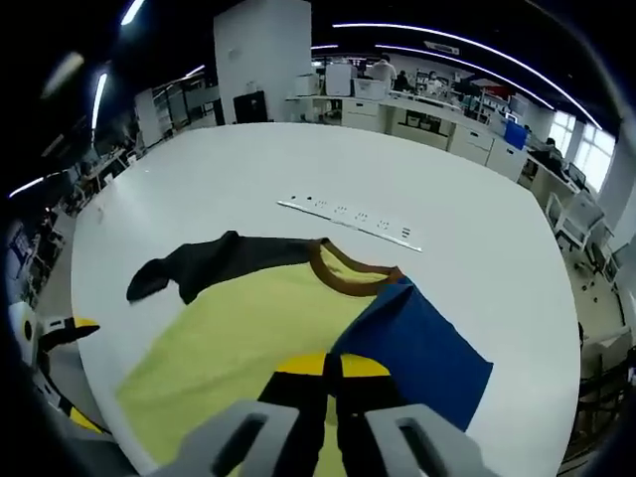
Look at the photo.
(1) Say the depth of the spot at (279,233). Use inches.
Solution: 14.0
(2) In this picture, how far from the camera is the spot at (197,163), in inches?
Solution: 24.9
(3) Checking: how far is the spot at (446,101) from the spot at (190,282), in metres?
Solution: 5.824
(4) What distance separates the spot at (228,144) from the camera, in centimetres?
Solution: 74.0
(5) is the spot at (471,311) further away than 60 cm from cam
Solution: No.
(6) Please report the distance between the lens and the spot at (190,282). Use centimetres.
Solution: 27.1
